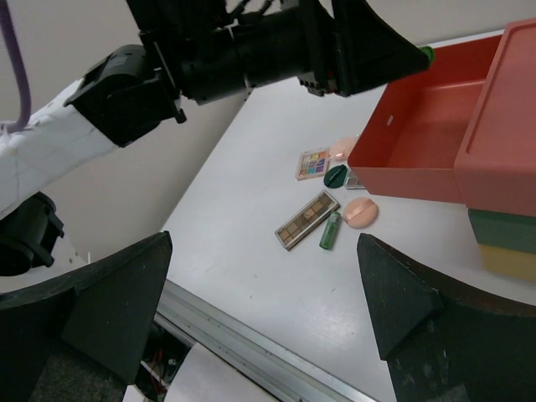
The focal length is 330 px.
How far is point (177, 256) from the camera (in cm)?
79.3
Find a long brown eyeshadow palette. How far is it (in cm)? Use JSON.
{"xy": [307, 219], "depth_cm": 61.8}
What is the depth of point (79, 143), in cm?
28.9
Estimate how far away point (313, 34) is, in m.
0.25
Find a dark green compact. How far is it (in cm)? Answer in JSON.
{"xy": [337, 175], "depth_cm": 63.9}
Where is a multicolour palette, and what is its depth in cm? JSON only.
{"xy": [315, 162], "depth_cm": 69.7}
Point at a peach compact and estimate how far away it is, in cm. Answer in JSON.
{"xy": [361, 212], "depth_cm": 55.7}
